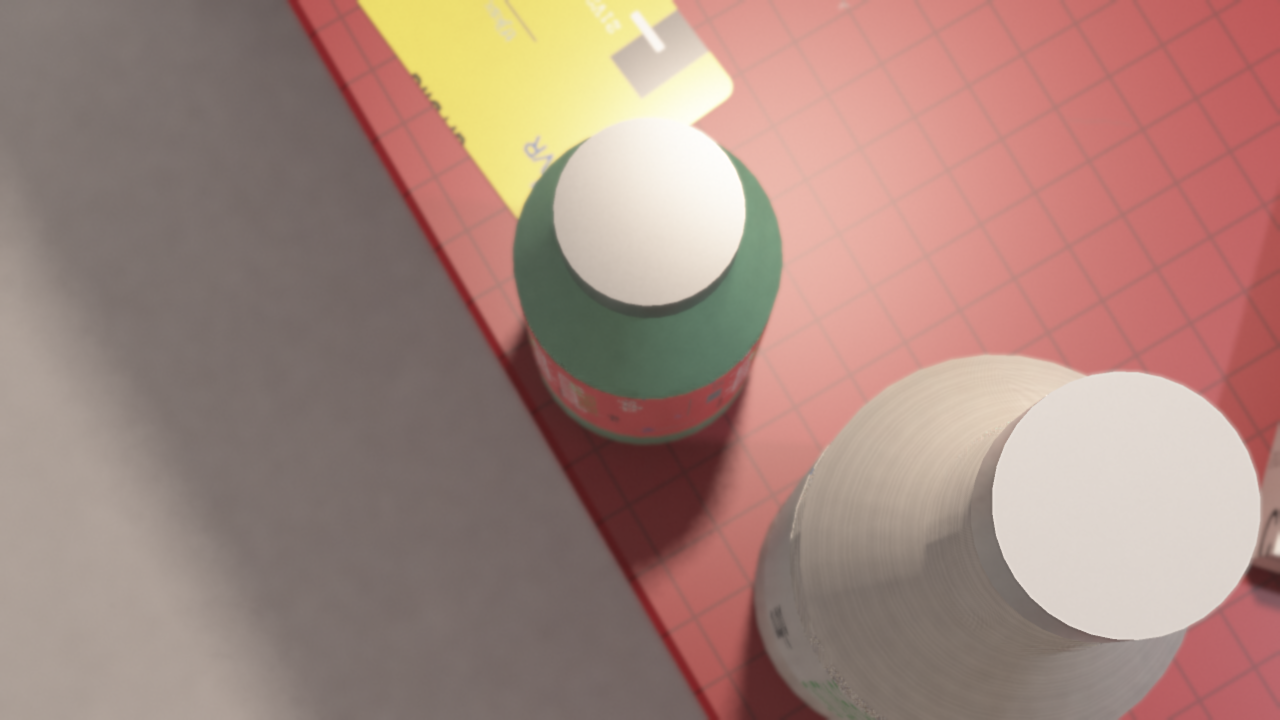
Which object has the greater depth, pixel (481, 599) or the bottle at (1005, 545)?
pixel (481, 599)
What's the range from the camera to pixel (447, 1) (cm)?
51.3 centimetres
From this vantage point, how far off is pixel (417, 366) (cm)?
113.9 centimetres
How far away does pixel (723, 465) sit from the point where this was shot (cm)?
50.1 centimetres
Check whether pixel (426, 93) lies at a greater depth than pixel (638, 248). True or false?
true
Does pixel (614, 609) lie beyond 170 centimetres of the camera? True or false?
false
